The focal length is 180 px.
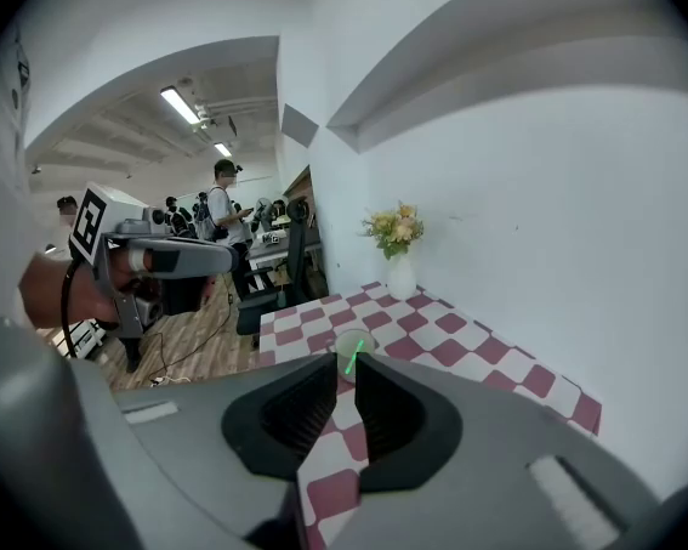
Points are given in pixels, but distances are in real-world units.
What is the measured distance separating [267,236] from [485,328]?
1951 mm

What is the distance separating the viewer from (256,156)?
4.45m

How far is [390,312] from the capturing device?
0.58 m

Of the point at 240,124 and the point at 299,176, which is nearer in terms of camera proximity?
the point at 299,176

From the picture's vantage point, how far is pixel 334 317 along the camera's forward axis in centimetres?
60.4

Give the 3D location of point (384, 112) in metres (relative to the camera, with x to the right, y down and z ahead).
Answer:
(0.153, -0.641, 0.561)

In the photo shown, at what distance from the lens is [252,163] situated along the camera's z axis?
4520mm

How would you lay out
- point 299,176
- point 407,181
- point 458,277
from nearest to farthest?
point 458,277 < point 407,181 < point 299,176

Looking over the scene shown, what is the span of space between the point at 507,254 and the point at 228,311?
2691 mm

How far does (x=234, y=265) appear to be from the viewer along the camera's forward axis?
17.5 cm

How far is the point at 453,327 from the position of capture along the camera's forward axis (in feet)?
1.55

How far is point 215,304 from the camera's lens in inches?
93.71

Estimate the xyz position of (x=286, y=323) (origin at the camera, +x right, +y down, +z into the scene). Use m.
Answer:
(-0.193, 0.165, 0.599)

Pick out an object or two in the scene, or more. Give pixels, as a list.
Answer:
- white wall (546, 225)
- star stick (350, 366)

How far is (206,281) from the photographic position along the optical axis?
0.19 metres

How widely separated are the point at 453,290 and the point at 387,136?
632mm

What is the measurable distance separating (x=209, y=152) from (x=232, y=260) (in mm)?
6198

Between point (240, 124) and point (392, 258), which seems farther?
point (240, 124)
